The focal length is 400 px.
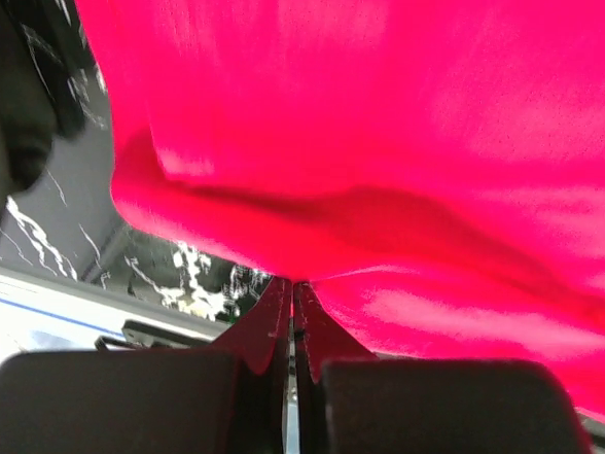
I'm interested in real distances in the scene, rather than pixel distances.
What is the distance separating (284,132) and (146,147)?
62mm

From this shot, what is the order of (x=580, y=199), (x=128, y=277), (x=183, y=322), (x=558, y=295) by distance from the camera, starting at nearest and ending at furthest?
(x=580, y=199), (x=558, y=295), (x=128, y=277), (x=183, y=322)

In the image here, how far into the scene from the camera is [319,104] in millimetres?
149

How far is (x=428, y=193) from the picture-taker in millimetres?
166

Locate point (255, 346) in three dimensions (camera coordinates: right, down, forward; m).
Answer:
(-0.010, 0.025, 0.082)

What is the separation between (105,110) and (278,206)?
0.315 feet

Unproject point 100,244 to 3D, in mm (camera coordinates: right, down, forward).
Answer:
(-146, 13, 287)

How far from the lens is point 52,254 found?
0.32 m

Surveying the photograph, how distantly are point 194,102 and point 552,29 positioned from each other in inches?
4.78

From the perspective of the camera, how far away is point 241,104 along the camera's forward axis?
0.15 meters

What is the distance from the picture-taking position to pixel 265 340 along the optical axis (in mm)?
86

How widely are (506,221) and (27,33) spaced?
0.21 m

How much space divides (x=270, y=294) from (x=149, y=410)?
0.291 feet

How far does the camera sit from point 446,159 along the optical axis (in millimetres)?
156

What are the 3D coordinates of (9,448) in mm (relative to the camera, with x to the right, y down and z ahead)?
(-22, 17, 30)

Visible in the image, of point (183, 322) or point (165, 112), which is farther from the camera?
point (183, 322)

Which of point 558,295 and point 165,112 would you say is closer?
point 165,112

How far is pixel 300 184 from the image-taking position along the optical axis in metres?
0.17

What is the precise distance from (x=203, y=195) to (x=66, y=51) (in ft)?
0.27

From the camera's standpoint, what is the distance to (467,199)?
16.4cm

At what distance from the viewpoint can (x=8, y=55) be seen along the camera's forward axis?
158mm

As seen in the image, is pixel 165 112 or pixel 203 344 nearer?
pixel 165 112

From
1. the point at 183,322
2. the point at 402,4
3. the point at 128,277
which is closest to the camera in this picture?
the point at 402,4
